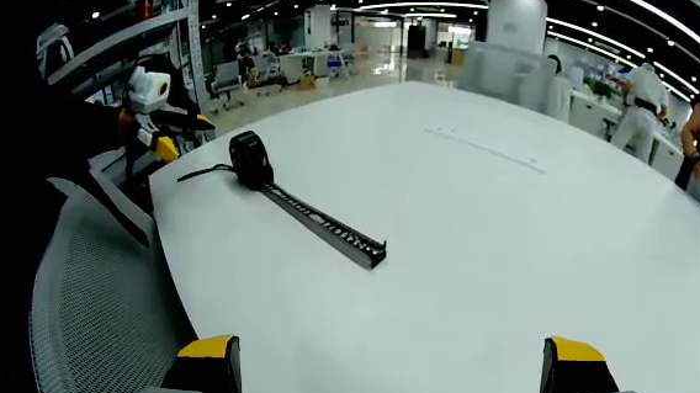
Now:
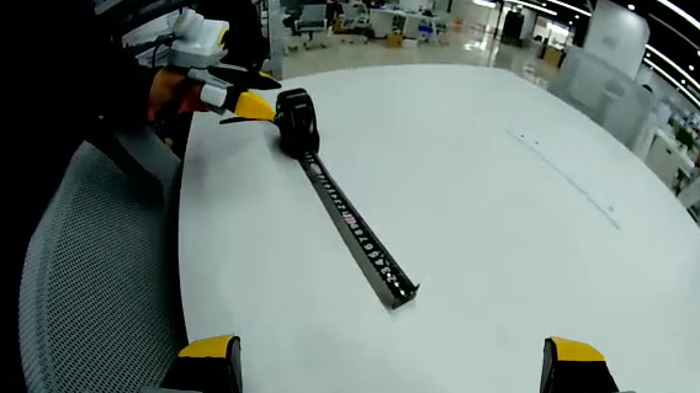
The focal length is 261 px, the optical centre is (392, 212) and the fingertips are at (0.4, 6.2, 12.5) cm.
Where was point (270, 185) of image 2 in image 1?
[241, 214]
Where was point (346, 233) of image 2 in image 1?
[319, 230]
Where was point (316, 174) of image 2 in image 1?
[277, 196]
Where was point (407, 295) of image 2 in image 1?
[379, 254]
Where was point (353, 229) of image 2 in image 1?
[322, 224]
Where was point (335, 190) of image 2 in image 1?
[297, 202]
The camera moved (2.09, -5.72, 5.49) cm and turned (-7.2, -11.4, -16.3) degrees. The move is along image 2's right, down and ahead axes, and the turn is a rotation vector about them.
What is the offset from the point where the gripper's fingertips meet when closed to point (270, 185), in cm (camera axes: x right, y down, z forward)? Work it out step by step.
Match in image 1: (241, 214)
Lens distortion: too large to triangulate
Estimated depth: about 30.9 cm
Right of the camera: about -15.8 cm
Down from the camera: about -3.5 cm
From the fingertips = (right, down, depth) - fingertips = (-15.8, -3.5, 30.9) - (0.4, 6.2, 12.5) = (-16.2, -9.7, 18.4) cm
If I closed now, would that point be between the fingertips? no
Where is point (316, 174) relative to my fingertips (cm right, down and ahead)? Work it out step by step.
Match in image 1: (277, 196)
Lens distortion: too large to triangulate
Estimated depth: about 31.7 cm
Right of the camera: about -9.7 cm
Down from the camera: about -4.8 cm
From the fingertips = (right, down, depth) - fingertips = (-9.7, -4.8, 31.7) - (0.4, 6.2, 12.5) = (-10.1, -11.0, 19.2) cm
If I closed now, would that point be between the fingertips? no
